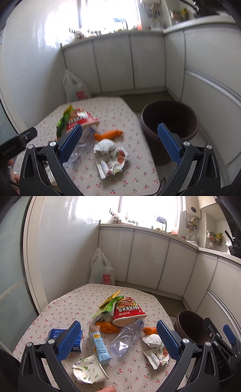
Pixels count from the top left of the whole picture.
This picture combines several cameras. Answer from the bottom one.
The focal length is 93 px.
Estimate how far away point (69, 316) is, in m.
0.350
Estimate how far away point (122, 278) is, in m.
1.120
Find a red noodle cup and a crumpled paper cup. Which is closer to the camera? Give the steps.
Red noodle cup: pixel (128, 312), depth ≈ 32.5 cm
Crumpled paper cup: pixel (89, 369), depth ≈ 17.2 cm
Compare the depths: 17.2 < 32.5
Closer to the camera: crumpled paper cup
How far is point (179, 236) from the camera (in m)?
1.054
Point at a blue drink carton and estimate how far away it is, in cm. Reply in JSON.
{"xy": [98, 345], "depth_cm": 21.5}
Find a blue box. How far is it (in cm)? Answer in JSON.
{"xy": [55, 334], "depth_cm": 22.3}
